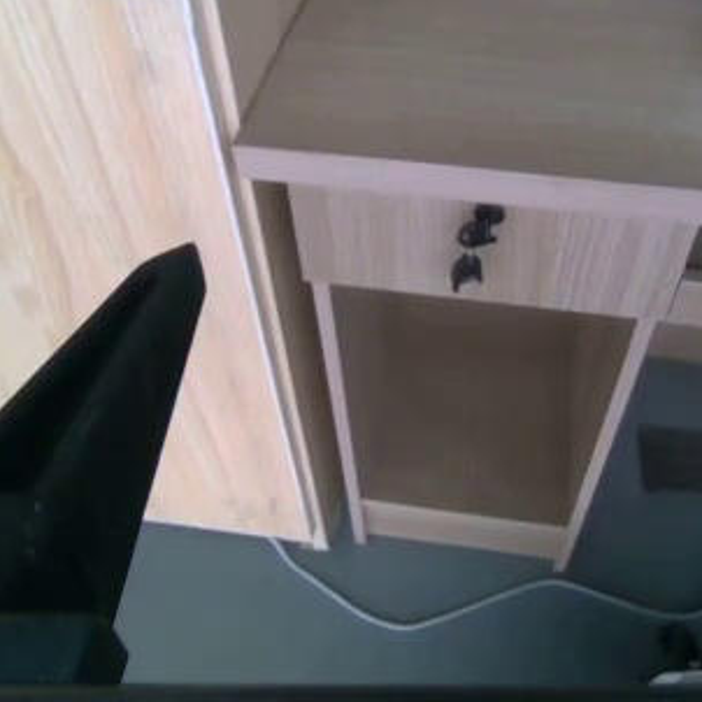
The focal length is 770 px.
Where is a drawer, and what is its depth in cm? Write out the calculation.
Position in the image: (593, 263)
Endpoints: (296, 230), (679, 273)
Size in pixels = √((679 − 296)² + (273 − 230)²) = 385 px
Actual size ≈ 29.0 cm
Distance = focal length × actual size / size in pixels = 770 × 29.0 / 385 = 58.0 cm
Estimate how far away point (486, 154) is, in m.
0.51
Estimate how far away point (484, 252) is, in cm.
57.1
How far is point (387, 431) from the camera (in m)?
1.04
